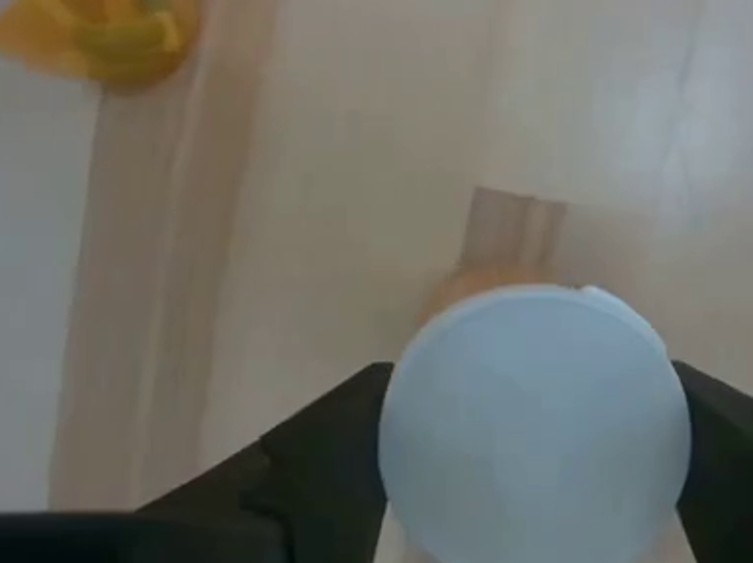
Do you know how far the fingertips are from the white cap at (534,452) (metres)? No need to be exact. About 0.02 metres from the white cap at (534,452).
